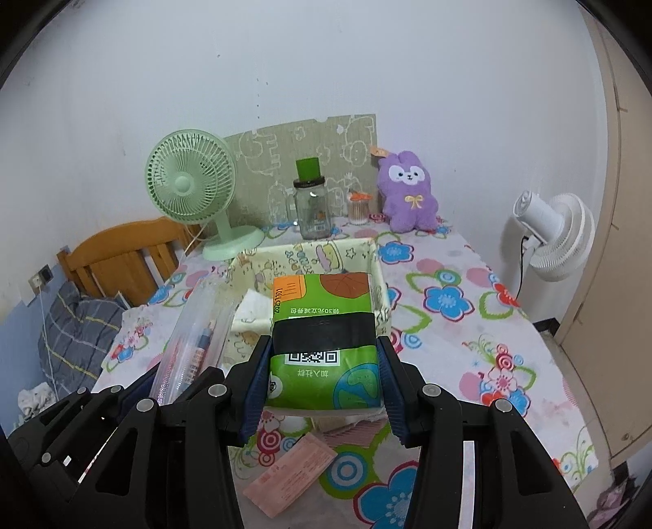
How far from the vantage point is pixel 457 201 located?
653 millimetres

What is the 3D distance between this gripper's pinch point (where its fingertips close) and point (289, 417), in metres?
0.16

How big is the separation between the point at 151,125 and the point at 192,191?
39.6 cm

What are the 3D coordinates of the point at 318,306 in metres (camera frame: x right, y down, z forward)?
(-0.003, 0.013, 0.119)

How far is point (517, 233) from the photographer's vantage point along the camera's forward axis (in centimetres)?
69.2

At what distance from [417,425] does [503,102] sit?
858mm

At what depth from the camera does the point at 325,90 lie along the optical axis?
503mm

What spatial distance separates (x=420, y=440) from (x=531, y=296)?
1.22m

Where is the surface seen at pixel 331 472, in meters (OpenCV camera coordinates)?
(0.007, 0.178, 0.180)

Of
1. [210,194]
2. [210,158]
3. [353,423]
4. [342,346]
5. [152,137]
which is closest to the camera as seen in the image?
[342,346]

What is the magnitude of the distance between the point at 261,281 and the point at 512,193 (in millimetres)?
805

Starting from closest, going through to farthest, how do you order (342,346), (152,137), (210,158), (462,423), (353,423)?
(462,423)
(342,346)
(353,423)
(210,158)
(152,137)

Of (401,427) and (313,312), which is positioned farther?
(313,312)

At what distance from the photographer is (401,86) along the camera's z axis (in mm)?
483

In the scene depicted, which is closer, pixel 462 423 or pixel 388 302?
pixel 462 423

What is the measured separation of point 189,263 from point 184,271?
0.04 metres

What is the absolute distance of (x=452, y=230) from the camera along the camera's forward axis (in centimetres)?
54.3

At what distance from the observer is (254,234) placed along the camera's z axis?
0.62 metres

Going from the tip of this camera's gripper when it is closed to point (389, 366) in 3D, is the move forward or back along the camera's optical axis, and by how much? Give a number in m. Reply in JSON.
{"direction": "back", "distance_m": 0.037}

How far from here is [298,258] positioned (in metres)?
0.35

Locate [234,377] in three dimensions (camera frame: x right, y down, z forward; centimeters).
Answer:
(-3.3, 3.6, 8.4)

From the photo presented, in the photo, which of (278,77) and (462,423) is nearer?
(462,423)

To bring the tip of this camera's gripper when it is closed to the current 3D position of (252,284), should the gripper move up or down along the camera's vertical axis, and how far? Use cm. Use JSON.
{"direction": "up", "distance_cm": 2.9}

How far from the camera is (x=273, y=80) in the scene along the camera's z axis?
0.48m

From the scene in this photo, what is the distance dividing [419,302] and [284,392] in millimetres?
304

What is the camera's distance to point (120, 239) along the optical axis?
0.69m

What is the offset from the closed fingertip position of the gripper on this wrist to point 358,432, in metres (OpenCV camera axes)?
(0.033, 0.114, 0.083)
